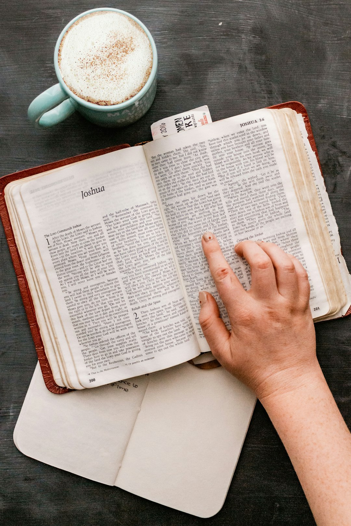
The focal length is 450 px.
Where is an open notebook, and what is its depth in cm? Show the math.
Position in the image: (144, 434)
Edges: (16, 426), (243, 441)
Apparent span = √((243 − 16)² + (441 − 426)²) = 227 px
Physical span ≈ 23.8 cm
Depth = focal length × physical span / apparent span = 450 × 23.8 / 227 = 47.2 cm
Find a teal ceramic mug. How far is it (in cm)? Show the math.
Position in the image: (93, 112)
Edges: (28, 114), (155, 74)
Apparent span = √((155 − 28)² + (114 − 74)²) = 133 px
Physical span ≈ 11.7 cm
Depth = focal length × physical span / apparent span = 450 × 11.7 / 133 = 39.6 cm
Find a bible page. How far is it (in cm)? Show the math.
Position in the image: (107, 269)
Edges: (77, 163), (136, 374)
Apparent span = √((136 − 77)² + (374 − 163)²) = 219 px
Physical span ≈ 21.7 cm
Depth = focal length × physical span / apparent span = 450 × 21.7 / 219 = 44.6 cm
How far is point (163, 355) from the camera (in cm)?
44.9
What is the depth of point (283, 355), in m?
0.42
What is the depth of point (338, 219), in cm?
47.5
